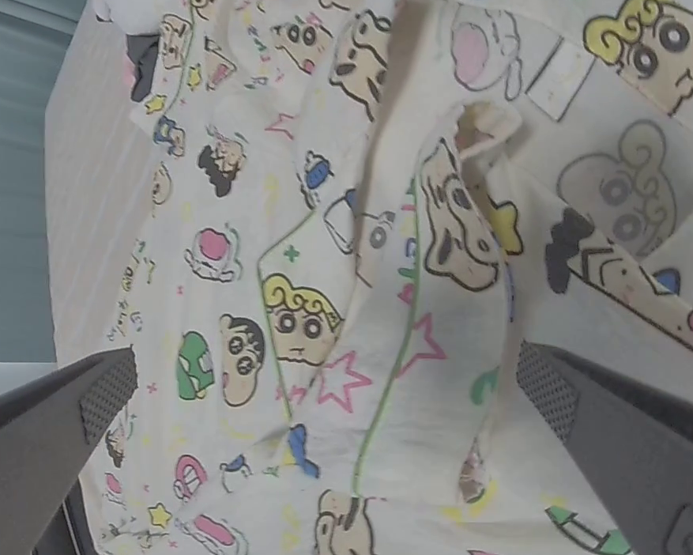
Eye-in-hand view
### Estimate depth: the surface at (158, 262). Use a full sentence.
Looking through the camera, the surface at (158, 262) is about 30.1 centimeters away.

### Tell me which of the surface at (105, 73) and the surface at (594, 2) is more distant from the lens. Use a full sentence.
Checking the surface at (105, 73) against the surface at (594, 2), the farther from the camera turns out to be the surface at (105, 73).

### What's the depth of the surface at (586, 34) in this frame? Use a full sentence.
From where the picture was taken, the surface at (586, 34) is about 11.0 centimeters away.

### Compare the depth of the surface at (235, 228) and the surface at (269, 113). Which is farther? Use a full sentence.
Comparing how far the surface at (235, 228) and the surface at (269, 113) are from the camera, the farther is the surface at (235, 228).

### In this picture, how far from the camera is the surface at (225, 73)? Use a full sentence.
The z-distance from the camera to the surface at (225, 73) is 22.9 centimeters.

